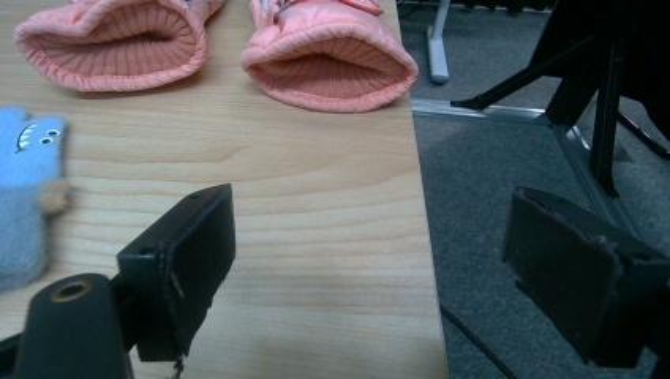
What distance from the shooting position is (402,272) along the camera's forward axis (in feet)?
0.439

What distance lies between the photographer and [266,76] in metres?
0.208

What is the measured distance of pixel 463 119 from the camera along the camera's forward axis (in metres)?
1.243

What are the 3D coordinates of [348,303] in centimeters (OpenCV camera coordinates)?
(0.5, 4.2, 12.5)

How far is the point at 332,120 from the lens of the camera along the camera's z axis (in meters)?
0.200

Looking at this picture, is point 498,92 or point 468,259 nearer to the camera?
point 468,259

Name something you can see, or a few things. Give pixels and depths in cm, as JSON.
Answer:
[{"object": "pink cuffs", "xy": [109, 48], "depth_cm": 19.7}]

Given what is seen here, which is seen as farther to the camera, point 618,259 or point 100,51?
point 100,51

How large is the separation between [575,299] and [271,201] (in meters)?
0.119

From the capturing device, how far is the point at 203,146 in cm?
18.2

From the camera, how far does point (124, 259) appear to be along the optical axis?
6.1 cm

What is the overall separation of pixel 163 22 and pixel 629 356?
0.240 meters

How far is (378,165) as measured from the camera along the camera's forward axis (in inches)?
6.92

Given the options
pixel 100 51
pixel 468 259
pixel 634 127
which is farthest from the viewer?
pixel 634 127

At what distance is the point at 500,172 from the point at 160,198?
1.081 metres

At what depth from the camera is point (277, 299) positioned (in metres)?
0.126

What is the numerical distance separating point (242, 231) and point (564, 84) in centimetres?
133.8

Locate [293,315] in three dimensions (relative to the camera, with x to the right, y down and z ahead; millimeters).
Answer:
(-15, 45, 121)
